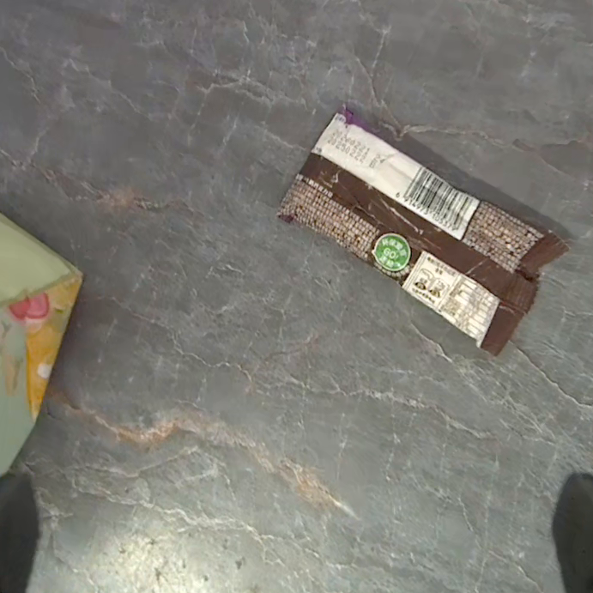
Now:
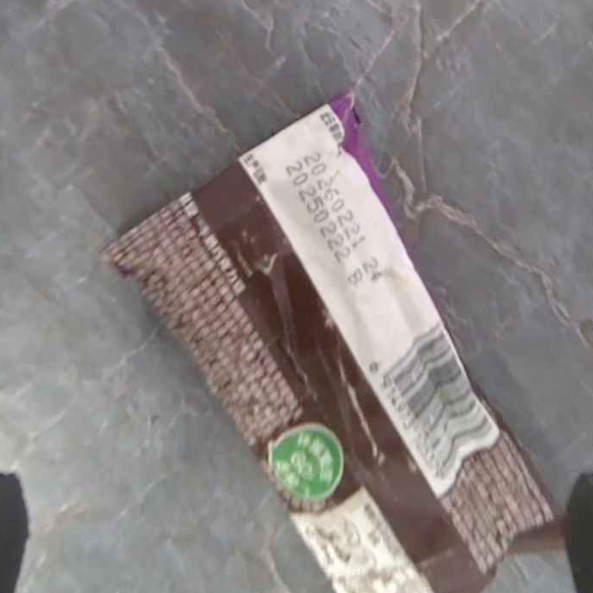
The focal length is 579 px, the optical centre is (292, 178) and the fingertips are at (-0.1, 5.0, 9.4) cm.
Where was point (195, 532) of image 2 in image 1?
[371, 328]
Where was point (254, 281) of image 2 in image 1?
[334, 188]
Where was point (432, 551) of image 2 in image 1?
[471, 265]
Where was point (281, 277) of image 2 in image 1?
[343, 180]
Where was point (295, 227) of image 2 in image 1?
[339, 159]
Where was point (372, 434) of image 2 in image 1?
[411, 223]
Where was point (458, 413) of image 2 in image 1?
[452, 200]
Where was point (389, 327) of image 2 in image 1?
[398, 177]
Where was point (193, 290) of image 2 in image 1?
[313, 204]
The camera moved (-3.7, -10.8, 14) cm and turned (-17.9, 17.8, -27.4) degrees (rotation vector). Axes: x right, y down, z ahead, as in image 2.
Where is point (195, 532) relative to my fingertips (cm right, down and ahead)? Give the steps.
Same point in image 1: (371, 328)
Lens distortion: small
Without the rotation = (371, 328) rotated by (17.9, -17.8, 27.4) degrees = (161, 127)
Parallax in y = 127 − 532 = -405 px
Pixels from centre = 127 − 178 = -51 px
Depth = (focal length × move down − pixels from centre × move ahead) ÷ parallax = (579 × (-10.8) − (-51) × 14) ÷ (-405) = (-6253.2 − (-714)) ÷ (-405) = -5539.2 ÷ (-405) = 13.7 cm
Right of the camera ≈ -2.3 cm
Down from the camera ≈ 7.9 cm
Offset = (right, down, depth) − fingertips = (-2.3, 7.9, 13.7) − (-0.1, 5.0, 9.4) = (-2.2, 2.9, 4.3) cm
Between the fingers? no
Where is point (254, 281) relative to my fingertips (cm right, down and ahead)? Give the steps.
Same point in image 1: (334, 188)
Lens distortion: small
Without the rotation = (334, 188) rotated by (17.9, -17.8, 27.4) degrees = (190, -19)
Parallax in y = -19 − 281 = -300 px
Pixels from centre = -19 − 178 = -197 px
Depth = (focal length × move down − pixels from centre × move ahead) ÷ parallax = (579 × (-10.8) − (-197) × 14) ÷ (-300) = (-6253.2 − (-2758)) ÷ (-300) = -3495.2 ÷ (-300) = 11.7 cm
Right of the camera ≈ -0.8 cm
Down from the camera ≈ 1.9 cm
Offset = (right, down, depth) − fingertips = (-0.8, 1.9, 11.7) − (-0.1, 5.0, 9.4) = (-0.7, -3.1, 2.3) cm
Between the fingers? no
